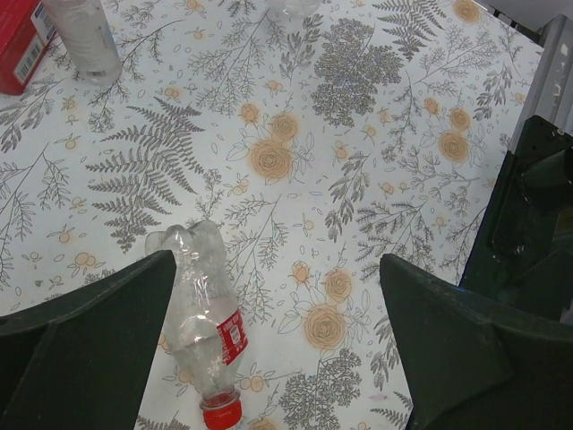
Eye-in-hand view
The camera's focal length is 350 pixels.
Query: If one arm comes in from the left edge of the photo and another from the right, which arm is nearer to the small bottle at (81, 22), right or left?
Result: left
Query: Suppose the cap at (234, 411) is pushed on its left side, camera view. Does it slide toward the small bottle at (81, 22)?
Result: no
